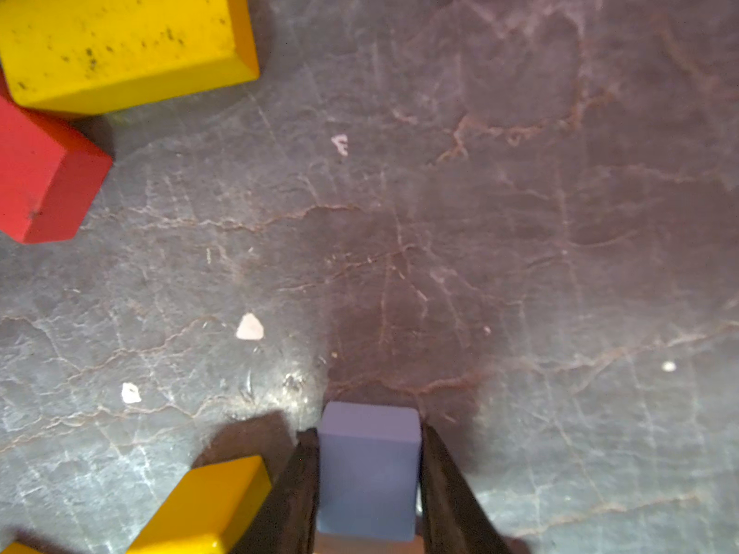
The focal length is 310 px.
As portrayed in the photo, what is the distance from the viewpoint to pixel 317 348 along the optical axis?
98 millimetres

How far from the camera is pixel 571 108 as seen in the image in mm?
83

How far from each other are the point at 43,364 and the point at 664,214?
19.7 cm

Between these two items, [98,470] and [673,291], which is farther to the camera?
[98,470]

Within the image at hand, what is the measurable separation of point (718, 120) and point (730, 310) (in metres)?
0.05

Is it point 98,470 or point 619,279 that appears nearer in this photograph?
point 619,279

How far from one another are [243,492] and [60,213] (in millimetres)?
91

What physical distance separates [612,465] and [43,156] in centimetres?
18.0

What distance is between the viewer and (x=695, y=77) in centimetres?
8.0

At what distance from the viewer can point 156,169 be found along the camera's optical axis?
0.09m

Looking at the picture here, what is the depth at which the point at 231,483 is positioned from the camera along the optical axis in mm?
95

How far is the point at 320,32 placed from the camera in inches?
3.28

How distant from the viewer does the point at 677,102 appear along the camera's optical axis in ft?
0.27

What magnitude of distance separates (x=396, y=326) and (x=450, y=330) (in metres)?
0.02

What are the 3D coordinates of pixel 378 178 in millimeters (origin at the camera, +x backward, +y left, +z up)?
(-89, -3, 26)

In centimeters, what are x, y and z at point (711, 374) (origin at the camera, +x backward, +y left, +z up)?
(-9.2, -9.9, -2.6)

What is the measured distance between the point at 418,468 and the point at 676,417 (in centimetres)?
7.9

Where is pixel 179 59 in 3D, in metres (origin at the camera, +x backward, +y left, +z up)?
(-0.073, 0.045, 0.048)

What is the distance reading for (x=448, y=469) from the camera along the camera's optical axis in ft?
0.25

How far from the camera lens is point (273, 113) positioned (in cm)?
8.7
